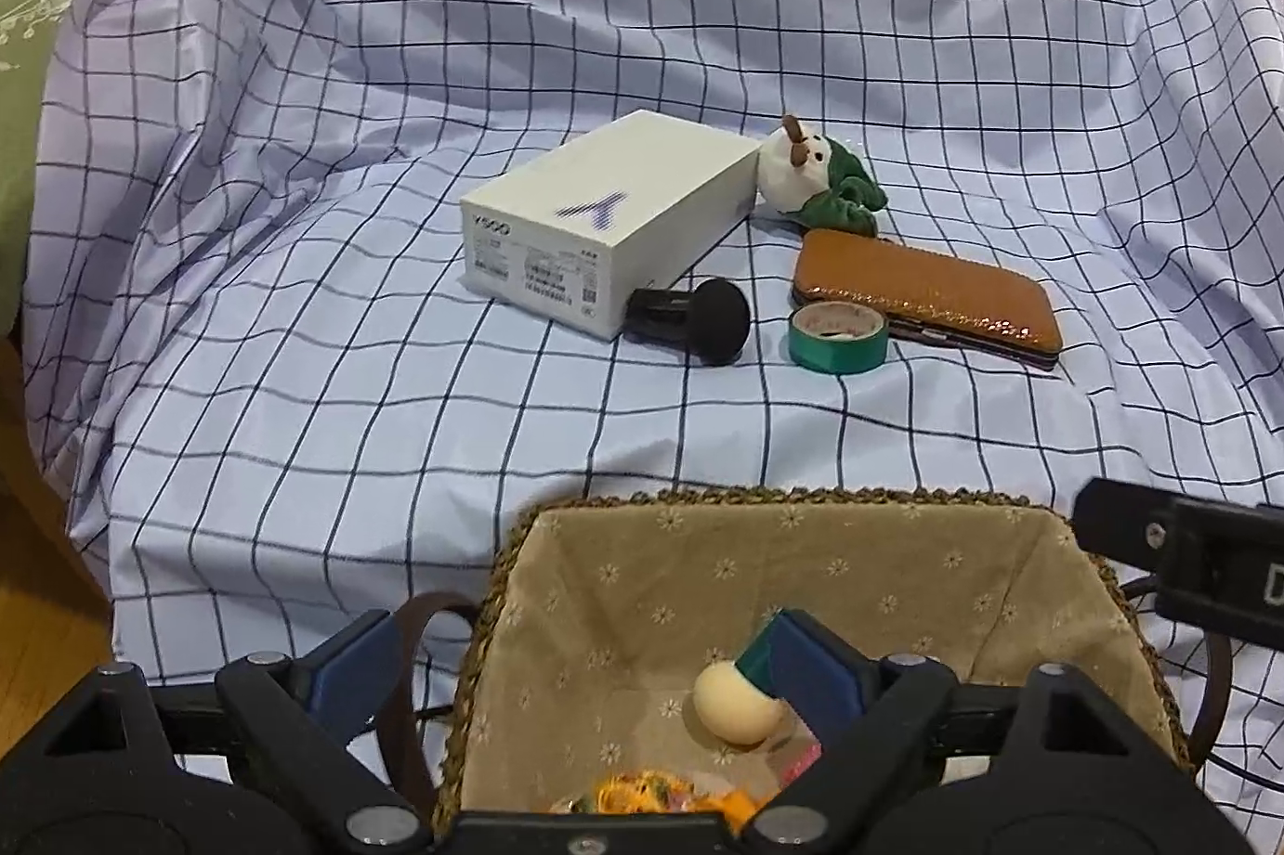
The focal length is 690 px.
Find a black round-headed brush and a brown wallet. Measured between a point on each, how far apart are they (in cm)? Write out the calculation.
Black round-headed brush: at (700, 317), depth ≈ 31.2 cm
Brown wallet: at (928, 296), depth ≈ 32.9 cm
Difference in the image plane ≈ 13.0 cm
Depth difference = 32.9 - 31.2 = 1.7 cm
Total distance = √(difference in the image plane² + depth difference²) = √(13.0² + 1.7²) = 13.1 cm
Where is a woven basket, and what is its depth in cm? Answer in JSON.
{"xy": [858, 504], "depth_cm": 25.9}
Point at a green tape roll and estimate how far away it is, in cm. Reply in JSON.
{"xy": [840, 336], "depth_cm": 30.5}
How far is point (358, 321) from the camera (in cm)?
35.9
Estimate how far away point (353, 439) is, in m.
0.303
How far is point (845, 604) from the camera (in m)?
0.274
